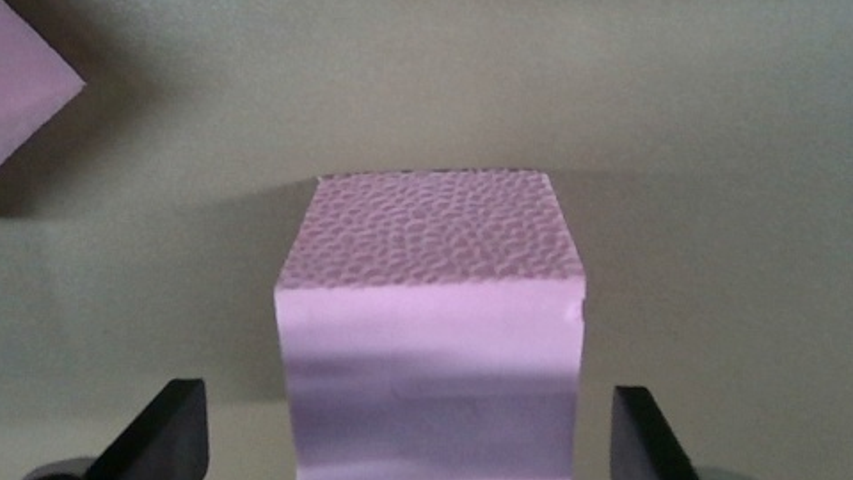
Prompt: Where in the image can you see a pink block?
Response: (427, 356)

